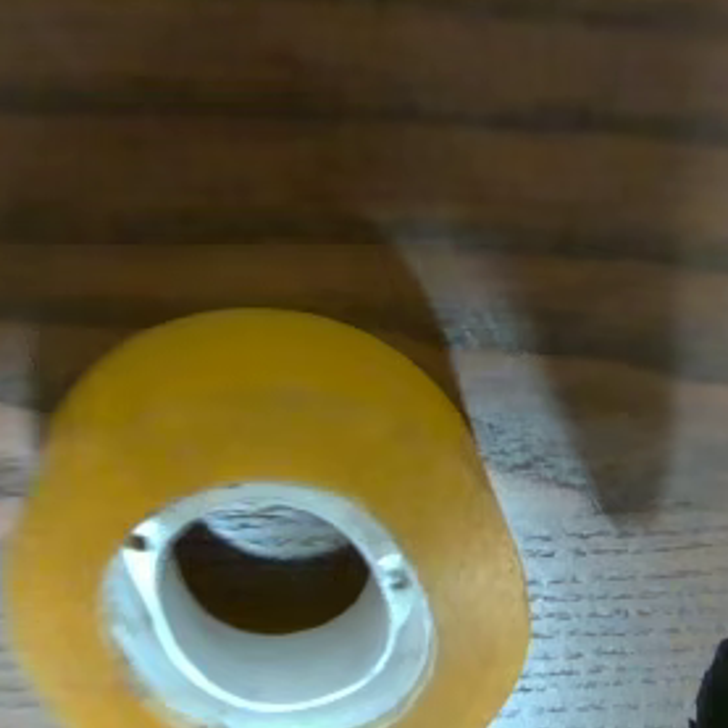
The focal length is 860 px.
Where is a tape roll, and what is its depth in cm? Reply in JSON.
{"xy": [253, 406], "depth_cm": 7.7}
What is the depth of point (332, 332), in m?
0.089
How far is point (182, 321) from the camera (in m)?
0.089
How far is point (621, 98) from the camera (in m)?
0.083
